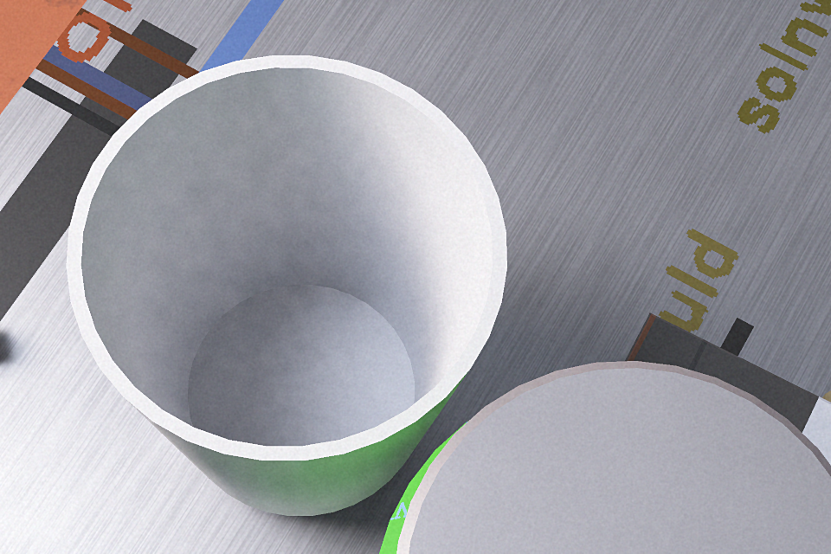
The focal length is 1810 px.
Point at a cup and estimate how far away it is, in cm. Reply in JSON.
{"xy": [288, 273], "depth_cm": 46.4}
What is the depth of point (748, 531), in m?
0.302
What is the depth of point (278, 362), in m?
0.461
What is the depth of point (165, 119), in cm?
38.8
